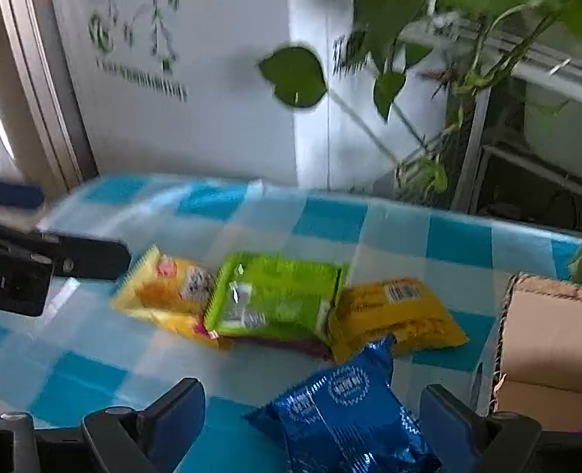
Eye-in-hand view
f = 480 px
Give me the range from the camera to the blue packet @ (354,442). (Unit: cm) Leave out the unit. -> 20.0
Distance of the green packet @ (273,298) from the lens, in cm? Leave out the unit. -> 29.5
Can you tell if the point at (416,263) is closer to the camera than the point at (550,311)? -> No.
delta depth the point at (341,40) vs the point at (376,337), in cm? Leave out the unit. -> 9.5
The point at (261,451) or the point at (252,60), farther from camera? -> point at (252,60)
